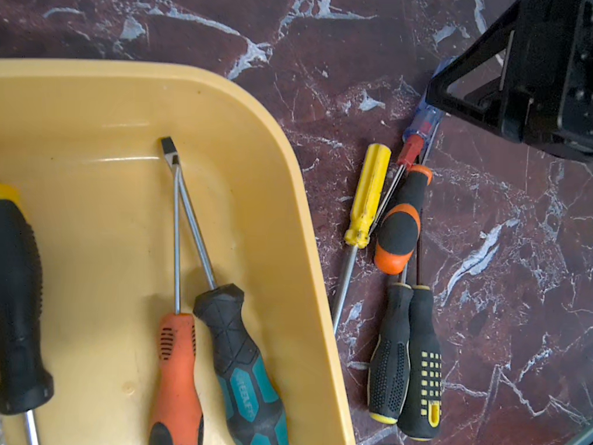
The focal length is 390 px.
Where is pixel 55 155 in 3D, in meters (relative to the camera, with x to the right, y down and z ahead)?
(-0.112, -0.029, 0.179)

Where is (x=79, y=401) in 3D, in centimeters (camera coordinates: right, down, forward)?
(-10.0, 7.7, 17.4)

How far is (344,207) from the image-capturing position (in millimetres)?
272

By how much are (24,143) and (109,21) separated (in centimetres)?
8.1

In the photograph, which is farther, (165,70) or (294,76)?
(294,76)

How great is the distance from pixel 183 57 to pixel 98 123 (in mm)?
77

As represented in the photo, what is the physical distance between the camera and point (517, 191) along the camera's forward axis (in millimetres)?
377

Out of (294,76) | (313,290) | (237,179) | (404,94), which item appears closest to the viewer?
(313,290)

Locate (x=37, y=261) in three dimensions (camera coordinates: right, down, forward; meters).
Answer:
(-0.109, 0.016, 0.160)

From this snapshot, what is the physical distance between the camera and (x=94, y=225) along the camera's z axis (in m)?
0.187

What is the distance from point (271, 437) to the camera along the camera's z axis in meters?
0.190

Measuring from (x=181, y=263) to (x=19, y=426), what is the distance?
0.315 feet

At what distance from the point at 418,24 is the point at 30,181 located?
30.3cm

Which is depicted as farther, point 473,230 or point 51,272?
point 473,230

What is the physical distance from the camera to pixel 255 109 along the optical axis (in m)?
0.169

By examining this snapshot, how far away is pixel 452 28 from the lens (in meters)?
0.355

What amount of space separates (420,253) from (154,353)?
204mm

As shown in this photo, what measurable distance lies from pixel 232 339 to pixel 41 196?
0.359 ft

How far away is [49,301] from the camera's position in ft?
0.569

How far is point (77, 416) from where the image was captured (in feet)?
0.567

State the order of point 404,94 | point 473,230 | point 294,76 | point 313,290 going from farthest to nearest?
point 473,230 > point 404,94 > point 294,76 > point 313,290

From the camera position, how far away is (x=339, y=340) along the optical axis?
0.257 m

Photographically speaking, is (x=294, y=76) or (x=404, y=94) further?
(x=404, y=94)
